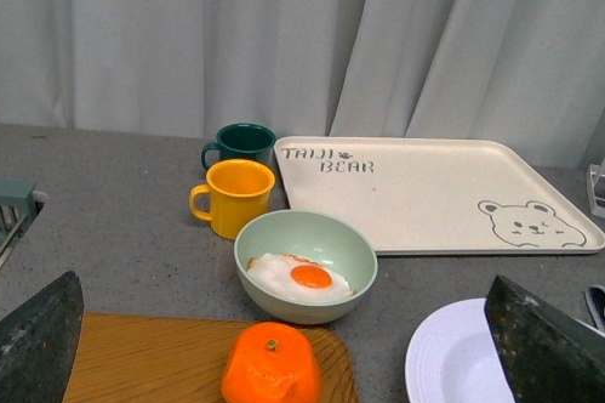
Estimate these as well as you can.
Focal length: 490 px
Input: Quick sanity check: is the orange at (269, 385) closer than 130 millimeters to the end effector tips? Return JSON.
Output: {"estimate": false}
